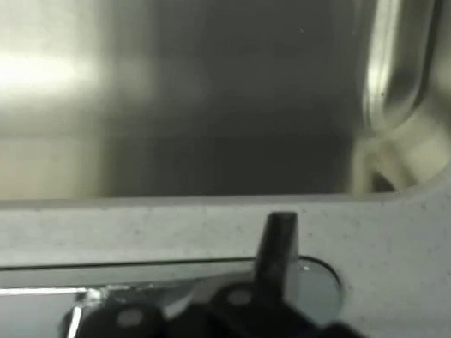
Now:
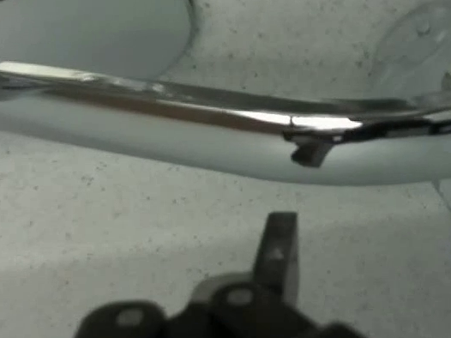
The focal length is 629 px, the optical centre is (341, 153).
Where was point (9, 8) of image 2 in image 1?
hidden
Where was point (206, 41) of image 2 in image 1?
[347, 309]
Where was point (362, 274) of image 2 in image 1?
out of view
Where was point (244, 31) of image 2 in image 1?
[374, 302]
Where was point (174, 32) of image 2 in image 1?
[327, 308]
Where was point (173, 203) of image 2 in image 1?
out of view
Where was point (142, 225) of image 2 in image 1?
out of view
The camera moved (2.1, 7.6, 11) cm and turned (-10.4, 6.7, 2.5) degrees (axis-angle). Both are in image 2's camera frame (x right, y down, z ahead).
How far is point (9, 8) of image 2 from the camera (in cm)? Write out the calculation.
In image 1: hidden, so can't triangulate
Depth: about 23.8 cm
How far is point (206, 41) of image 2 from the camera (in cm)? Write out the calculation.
In image 1: (347, 309)
Lens distortion: small
Corrected for the turn = (347, 309) rotated by (10.4, -6.7, -2.5) degrees = (278, 193)
Shift in y = 193 - 41 = 152 px
Pixels from centre = 193 - 153 = 40 px
Depth = (focal length * move down - pixels from centre * move ahead) / shift = (629 * 7.6 - 40 * 11) / 152 = (4780.4 - 440) / 152 = 4340.4 / 152 = 28.6 cm
